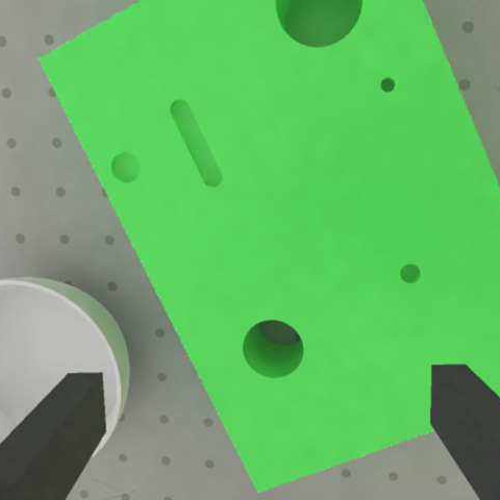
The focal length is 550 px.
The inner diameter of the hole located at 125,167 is 1 cm.
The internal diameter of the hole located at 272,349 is 2 cm.
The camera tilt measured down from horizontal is 75 degrees.
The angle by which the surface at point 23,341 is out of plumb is 90 degrees.
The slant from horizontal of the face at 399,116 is 0 degrees.
